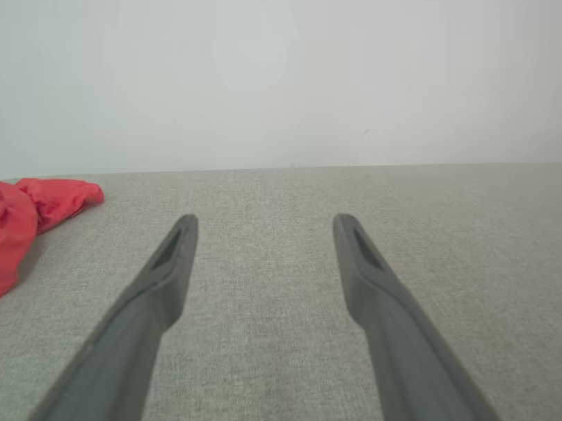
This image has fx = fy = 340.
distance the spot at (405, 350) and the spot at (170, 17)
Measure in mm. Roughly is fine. I'd say 516 millimetres.
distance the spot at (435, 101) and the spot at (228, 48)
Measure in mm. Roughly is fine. I'd say 350 millimetres.
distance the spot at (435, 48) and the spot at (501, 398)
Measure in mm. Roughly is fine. I'd say 519 millimetres.
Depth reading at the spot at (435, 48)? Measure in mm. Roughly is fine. About 536 millimetres.
